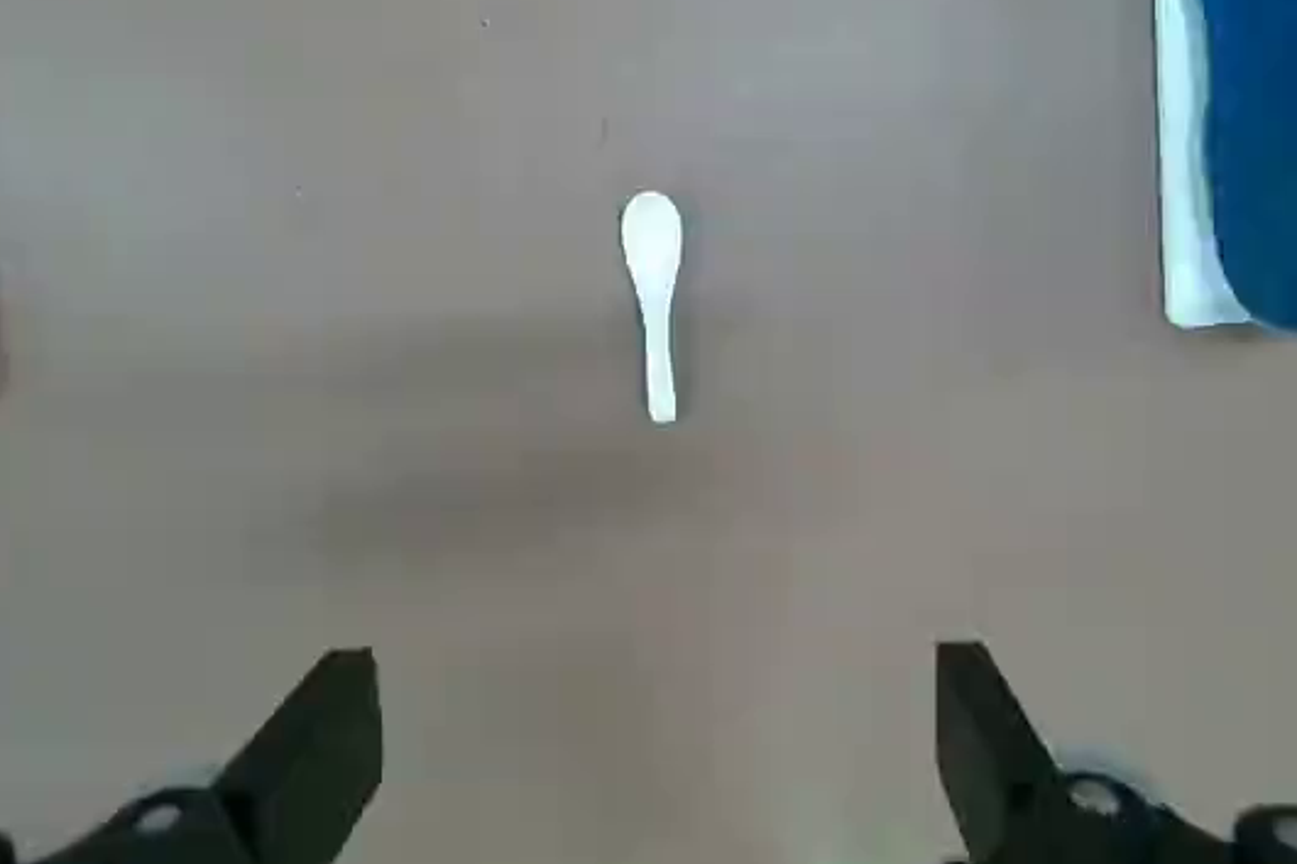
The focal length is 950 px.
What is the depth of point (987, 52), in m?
0.58
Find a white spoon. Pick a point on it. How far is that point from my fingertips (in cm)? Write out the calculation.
Where the fingertips would meet: pixel (665, 649), depth ~ 15.6 cm
White spoon: pixel (652, 226), depth ~ 58.8 cm
Forward = object depth - fingertip depth = 58.8 - 15.6 = 43.2 cm
Right of the fingertips ~ -3.2 cm
Down from the fingertips ~ -11.1 cm
Straight-line distance = sqrt(forward**2 + right**2 + down**2) = sqrt(43.2**2 + (-3.2)**2 + (-11.1)**2) = 44.7 cm
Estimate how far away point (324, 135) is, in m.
0.59
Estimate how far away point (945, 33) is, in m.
0.58
